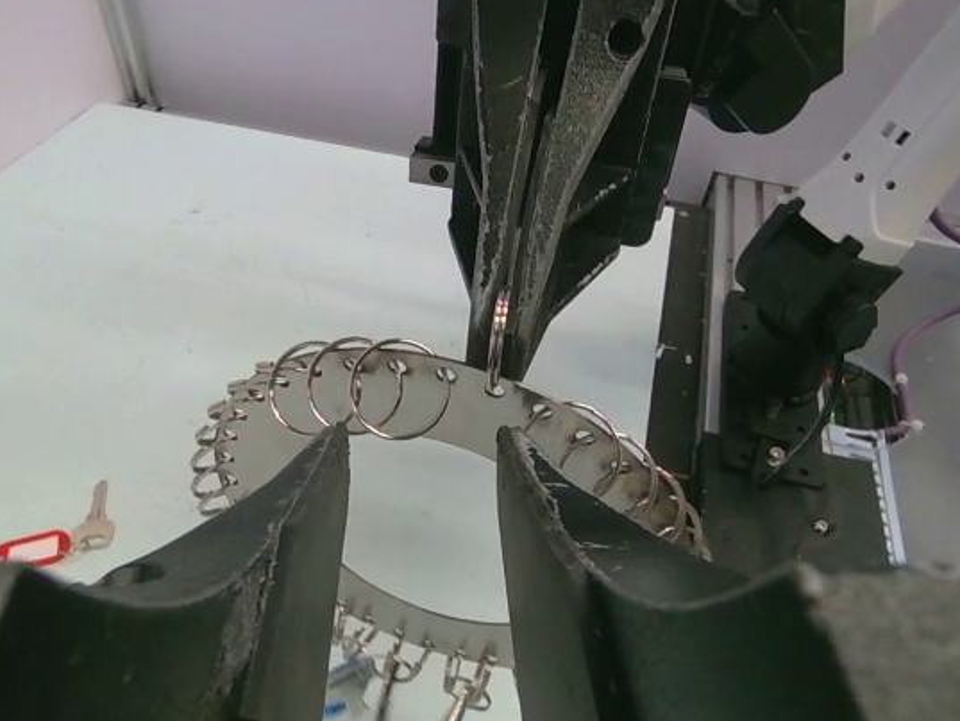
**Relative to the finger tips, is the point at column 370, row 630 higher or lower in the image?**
Lower.

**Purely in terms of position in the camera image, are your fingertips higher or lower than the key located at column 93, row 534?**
Higher.

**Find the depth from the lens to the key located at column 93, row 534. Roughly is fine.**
453 mm.

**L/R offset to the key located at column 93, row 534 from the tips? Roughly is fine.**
Left by 216 mm.

